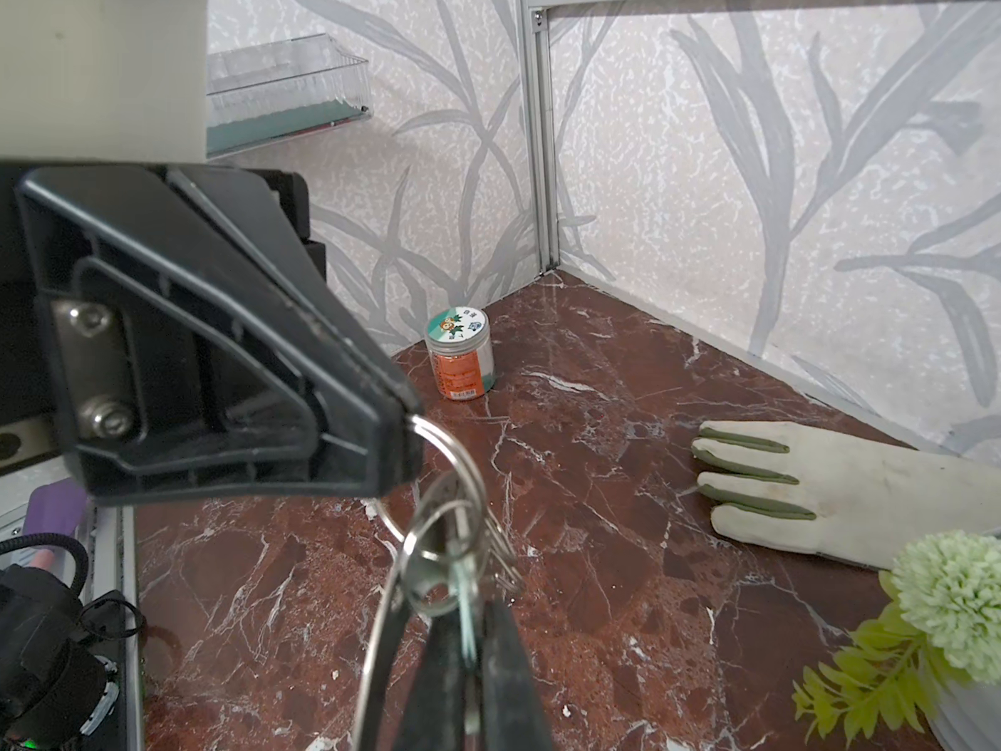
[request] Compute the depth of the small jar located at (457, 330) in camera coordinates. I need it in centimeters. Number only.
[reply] 60.6
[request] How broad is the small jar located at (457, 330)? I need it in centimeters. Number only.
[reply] 7.8
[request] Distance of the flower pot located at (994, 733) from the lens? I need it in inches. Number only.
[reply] 9.9
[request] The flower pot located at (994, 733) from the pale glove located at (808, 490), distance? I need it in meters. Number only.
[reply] 0.205
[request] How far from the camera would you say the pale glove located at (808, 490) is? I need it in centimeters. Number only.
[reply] 44.3
